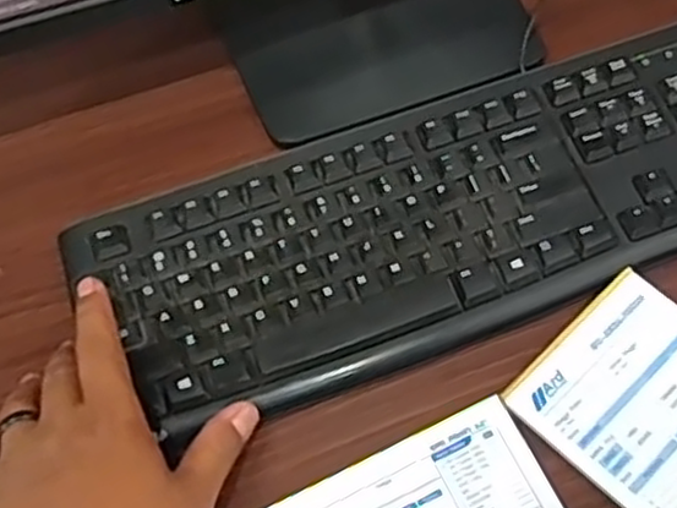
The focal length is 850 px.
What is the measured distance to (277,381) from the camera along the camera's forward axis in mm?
449

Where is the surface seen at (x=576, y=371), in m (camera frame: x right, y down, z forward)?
(0.124, 0.061, 0.430)

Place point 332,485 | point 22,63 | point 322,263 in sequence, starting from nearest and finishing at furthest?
point 332,485 < point 322,263 < point 22,63

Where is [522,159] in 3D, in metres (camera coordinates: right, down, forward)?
(0.108, -0.055, 0.491)

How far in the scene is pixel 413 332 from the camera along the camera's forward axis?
453 millimetres

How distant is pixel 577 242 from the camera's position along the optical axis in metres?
0.458

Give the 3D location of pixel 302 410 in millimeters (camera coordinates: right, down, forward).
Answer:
(-18, 82, 445)

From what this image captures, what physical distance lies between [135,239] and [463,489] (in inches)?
9.14

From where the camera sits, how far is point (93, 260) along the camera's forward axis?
500mm

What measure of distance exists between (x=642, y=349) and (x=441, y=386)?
0.356 feet

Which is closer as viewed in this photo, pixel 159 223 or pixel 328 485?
pixel 328 485

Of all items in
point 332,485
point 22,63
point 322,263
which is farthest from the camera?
point 22,63

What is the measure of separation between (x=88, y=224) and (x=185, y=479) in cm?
18.7

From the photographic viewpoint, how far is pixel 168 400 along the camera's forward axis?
17.62 inches

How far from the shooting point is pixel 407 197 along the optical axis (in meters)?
0.488

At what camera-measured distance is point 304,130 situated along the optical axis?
54.5 centimetres

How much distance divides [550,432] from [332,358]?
12.1 cm

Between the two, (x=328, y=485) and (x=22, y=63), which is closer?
(x=328, y=485)

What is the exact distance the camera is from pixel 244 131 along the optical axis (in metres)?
0.560

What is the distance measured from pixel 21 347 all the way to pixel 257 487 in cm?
16.9

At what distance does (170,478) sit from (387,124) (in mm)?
243

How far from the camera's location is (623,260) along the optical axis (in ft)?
1.487

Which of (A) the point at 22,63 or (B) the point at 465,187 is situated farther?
(A) the point at 22,63
